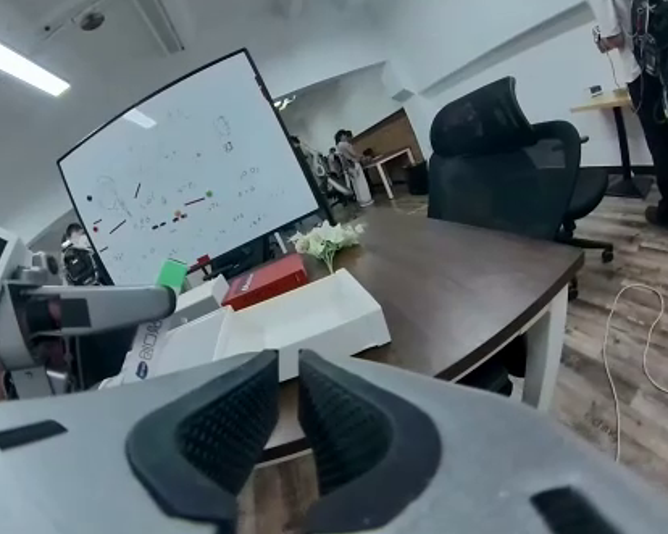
farther from camera (the surface at (486, 258) vs the surface at (192, 39))	the surface at (192, 39)
the surface at (234, 226) range from camera	108 cm
measured depth of the surface at (476, 355)	28 cm
the surface at (234, 233) depth	109 cm
the surface at (410, 310)-the surface at (247, 166) closer to camera	the surface at (410, 310)
dist the surface at (234, 226) to the surface at (192, 39)	333 cm
